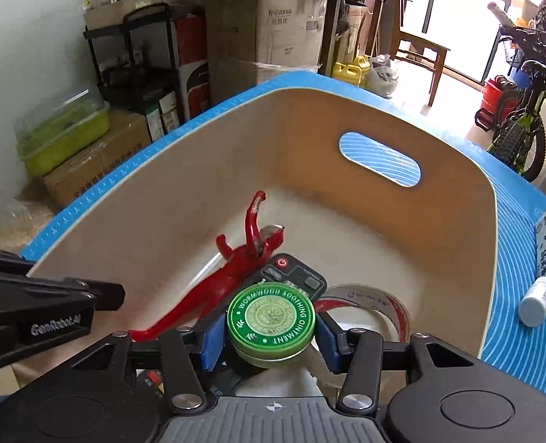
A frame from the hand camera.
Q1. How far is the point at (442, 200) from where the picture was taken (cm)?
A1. The point at (442, 200) sits about 22.5 cm away.

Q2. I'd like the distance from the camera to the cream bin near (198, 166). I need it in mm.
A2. Roughly 207 mm.

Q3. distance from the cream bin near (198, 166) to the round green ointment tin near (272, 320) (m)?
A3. ~0.130 m

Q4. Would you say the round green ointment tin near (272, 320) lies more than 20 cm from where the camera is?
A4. No.

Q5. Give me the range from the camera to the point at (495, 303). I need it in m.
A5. 0.237 m, roughly.

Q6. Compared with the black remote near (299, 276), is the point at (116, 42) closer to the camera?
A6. No.

